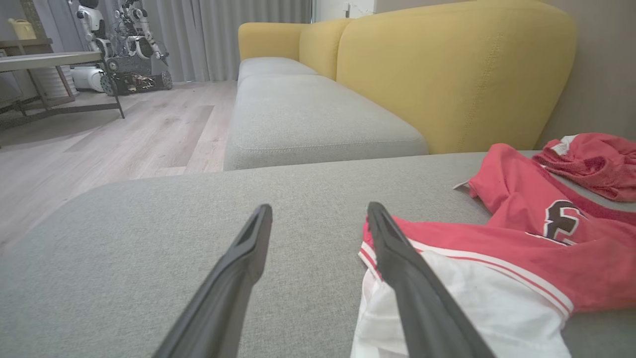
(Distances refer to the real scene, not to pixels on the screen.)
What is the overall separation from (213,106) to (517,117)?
218.7 centimetres

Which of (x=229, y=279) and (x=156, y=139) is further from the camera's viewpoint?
(x=156, y=139)

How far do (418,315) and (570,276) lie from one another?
213 millimetres

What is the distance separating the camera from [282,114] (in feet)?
2.31

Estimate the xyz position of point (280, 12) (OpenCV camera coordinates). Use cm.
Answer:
(-49.1, -231.2, 308.4)

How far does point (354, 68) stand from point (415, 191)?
111.6 centimetres

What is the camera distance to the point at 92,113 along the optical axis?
1899 mm

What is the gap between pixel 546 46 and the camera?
0.54m

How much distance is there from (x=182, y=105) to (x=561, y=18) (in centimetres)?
246.9

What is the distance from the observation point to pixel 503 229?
0.731ft

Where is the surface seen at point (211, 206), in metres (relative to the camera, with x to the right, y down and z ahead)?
(-0.135, 0.021, 0.306)

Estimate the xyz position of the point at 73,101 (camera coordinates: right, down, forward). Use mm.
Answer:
(-2385, -867, 2231)

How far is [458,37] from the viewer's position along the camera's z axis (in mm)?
613

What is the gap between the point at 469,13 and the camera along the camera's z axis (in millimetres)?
599

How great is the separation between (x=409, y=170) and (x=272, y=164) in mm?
316

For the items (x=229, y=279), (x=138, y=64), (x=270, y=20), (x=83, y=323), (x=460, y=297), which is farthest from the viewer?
(x=270, y=20)

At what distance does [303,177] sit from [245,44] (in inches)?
106.47

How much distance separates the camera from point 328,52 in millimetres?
1585

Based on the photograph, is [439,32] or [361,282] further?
[439,32]

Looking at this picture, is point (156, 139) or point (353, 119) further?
point (156, 139)

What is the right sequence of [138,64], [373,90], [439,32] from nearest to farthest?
[439,32] → [373,90] → [138,64]

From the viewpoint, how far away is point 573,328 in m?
0.18

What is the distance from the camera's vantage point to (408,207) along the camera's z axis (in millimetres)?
304
